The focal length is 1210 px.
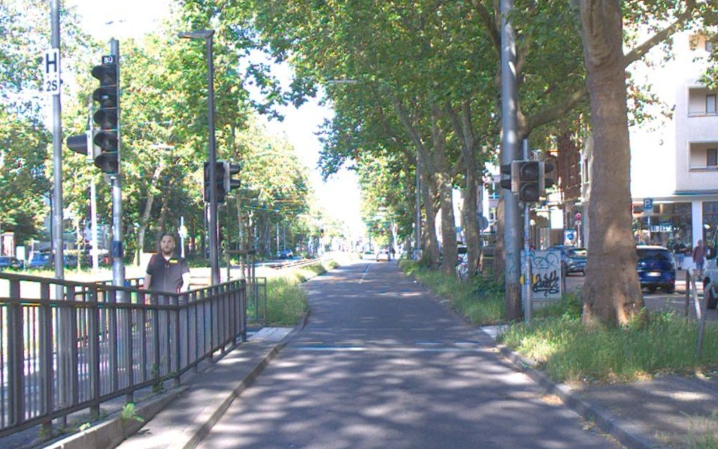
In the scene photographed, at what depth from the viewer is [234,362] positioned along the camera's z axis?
54.4ft

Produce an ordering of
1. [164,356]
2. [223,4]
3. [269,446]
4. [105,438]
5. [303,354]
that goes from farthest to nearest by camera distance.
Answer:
1. [223,4]
2. [303,354]
3. [164,356]
4. [269,446]
5. [105,438]

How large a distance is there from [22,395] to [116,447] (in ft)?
6.52

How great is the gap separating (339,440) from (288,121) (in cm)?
2078

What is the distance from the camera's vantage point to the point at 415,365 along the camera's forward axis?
1723cm

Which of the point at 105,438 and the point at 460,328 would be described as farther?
the point at 460,328

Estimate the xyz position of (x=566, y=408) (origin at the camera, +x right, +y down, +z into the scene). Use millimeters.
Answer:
(2165, 1822, 12544)

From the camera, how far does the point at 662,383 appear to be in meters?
12.9

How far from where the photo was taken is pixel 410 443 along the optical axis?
397 inches

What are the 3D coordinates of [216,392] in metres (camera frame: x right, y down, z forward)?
(-1.52, 1.71, 12.96)

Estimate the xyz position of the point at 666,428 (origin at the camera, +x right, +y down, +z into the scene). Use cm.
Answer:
(254, 160, 991)

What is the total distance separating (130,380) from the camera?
1045cm

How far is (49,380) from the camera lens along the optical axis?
772 centimetres

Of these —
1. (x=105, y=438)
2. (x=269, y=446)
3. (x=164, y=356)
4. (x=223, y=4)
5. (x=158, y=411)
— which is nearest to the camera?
(x=105, y=438)

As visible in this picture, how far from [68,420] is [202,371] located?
704 centimetres

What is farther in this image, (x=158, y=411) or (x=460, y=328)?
(x=460, y=328)

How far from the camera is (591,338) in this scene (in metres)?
14.7

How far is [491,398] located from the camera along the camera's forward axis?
13528 millimetres

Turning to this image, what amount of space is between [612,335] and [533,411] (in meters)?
3.31

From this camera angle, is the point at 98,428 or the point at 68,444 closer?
the point at 68,444

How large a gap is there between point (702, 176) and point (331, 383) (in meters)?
55.4

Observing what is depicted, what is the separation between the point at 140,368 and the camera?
432 inches

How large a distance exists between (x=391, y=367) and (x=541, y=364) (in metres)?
2.51
